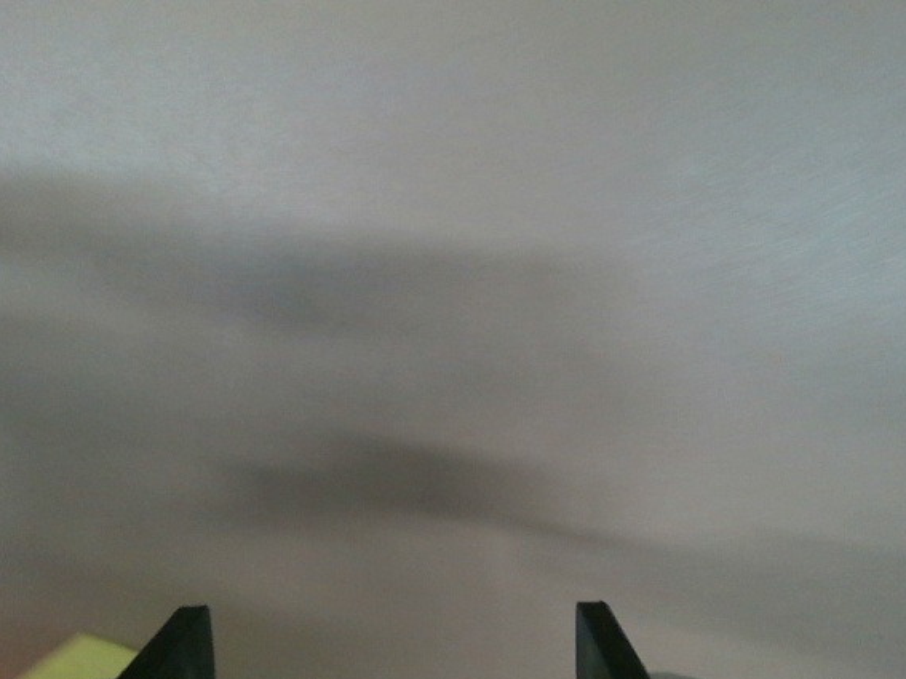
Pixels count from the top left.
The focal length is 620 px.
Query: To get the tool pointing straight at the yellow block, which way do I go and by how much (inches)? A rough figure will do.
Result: left: 6 inches, down: 4 inches
